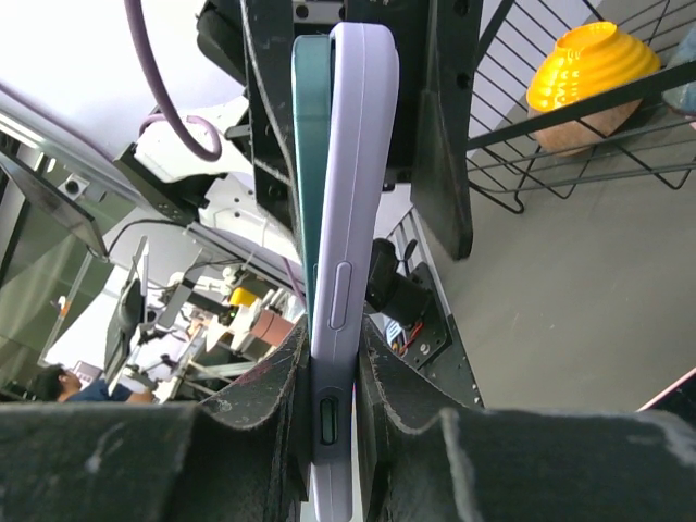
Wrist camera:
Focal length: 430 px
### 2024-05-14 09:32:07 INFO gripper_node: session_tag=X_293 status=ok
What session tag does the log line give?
The log line gives the session tag as X_293.

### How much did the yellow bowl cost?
I can't tell what the yellow bowl cost from a photo.

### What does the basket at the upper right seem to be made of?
Black metal wire

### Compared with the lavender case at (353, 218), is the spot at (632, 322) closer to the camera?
nope

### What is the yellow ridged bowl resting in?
The yellow ridged bowl is in a black wire basket.

